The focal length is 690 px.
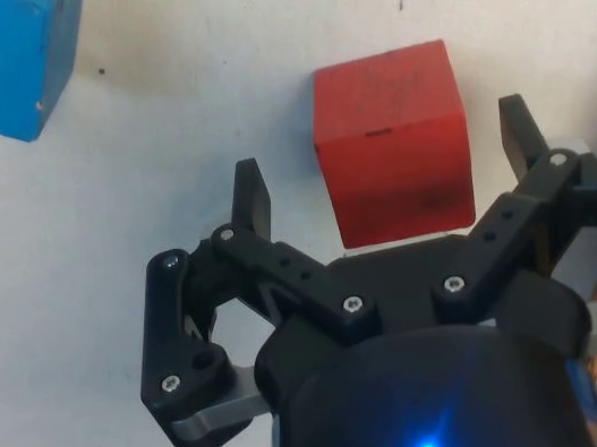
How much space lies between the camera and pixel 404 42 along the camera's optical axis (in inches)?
10.03

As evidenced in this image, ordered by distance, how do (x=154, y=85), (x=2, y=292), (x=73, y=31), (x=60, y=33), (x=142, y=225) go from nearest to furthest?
(x=60, y=33) < (x=73, y=31) < (x=154, y=85) < (x=142, y=225) < (x=2, y=292)

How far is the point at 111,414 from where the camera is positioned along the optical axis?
16.19 inches

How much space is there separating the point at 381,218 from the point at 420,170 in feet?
0.079

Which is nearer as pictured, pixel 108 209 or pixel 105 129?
pixel 105 129

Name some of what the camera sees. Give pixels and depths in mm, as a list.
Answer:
- blue cube [0,41]: 203 mm
- red cube [390,139]: 222 mm

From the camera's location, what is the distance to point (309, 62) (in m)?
0.260

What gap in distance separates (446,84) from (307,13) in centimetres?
5.7

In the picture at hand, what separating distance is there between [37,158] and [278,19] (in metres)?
0.119

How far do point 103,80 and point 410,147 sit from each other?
12.3 cm

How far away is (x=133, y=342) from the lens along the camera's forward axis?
367mm

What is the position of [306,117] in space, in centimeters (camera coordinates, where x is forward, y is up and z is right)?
(27.6, 4.2, 0.3)

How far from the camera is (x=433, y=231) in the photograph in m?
0.247

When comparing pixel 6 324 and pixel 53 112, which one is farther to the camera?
pixel 6 324

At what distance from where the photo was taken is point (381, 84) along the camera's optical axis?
0.791 ft

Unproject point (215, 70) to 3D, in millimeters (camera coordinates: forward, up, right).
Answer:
(263, 58, -31)

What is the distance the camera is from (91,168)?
294 mm

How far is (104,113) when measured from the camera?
0.276 m
